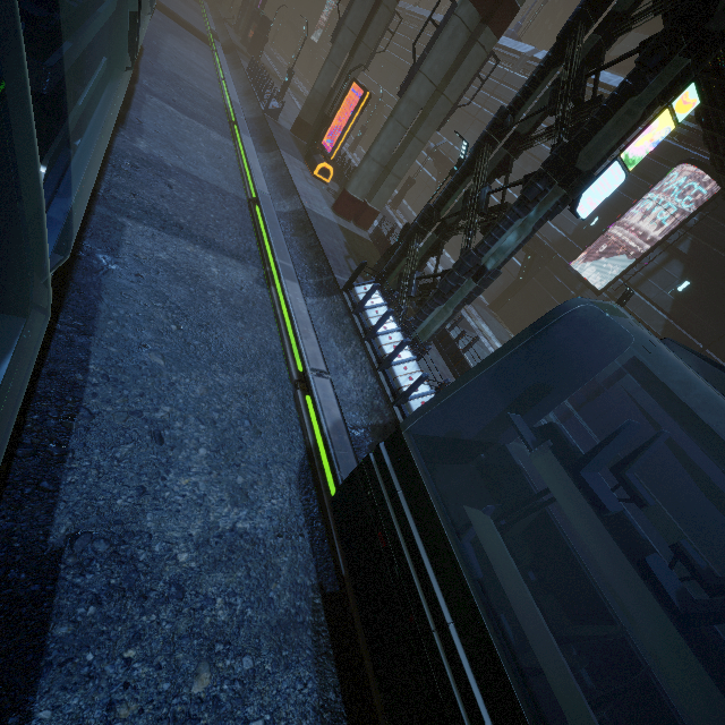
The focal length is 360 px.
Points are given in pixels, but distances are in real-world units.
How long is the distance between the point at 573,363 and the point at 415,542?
3130 mm

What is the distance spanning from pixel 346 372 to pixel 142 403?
517 centimetres

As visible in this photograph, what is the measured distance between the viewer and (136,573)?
193 inches

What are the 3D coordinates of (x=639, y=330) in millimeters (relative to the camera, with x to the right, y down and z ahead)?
(13622, -1588, 17828)

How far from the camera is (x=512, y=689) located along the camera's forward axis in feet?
10.6

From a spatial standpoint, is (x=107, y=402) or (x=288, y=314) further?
(x=288, y=314)

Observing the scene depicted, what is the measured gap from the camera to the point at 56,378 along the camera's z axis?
598 cm

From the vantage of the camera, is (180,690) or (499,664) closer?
(499,664)

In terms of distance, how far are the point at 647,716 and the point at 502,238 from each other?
29.7 feet

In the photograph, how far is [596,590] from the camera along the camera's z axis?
5.03 metres

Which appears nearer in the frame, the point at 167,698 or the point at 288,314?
the point at 167,698

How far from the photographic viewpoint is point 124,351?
23.2 feet

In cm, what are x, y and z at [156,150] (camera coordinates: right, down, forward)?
(-775, -801, 1367)

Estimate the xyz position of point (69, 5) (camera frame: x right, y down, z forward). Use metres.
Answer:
(-4.39, -5.36, 5.44)

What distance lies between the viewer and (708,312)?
1616 cm

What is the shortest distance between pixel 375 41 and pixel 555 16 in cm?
4490

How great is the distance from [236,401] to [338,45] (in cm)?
2394

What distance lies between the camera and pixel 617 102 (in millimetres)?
7617

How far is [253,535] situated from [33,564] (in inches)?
110

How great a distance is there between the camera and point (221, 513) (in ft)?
19.9

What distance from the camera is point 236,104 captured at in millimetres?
22453

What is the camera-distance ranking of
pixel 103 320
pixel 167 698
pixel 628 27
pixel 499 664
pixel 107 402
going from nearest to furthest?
pixel 499 664
pixel 167 698
pixel 107 402
pixel 103 320
pixel 628 27

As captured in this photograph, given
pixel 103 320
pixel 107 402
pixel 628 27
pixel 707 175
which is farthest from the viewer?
pixel 707 175
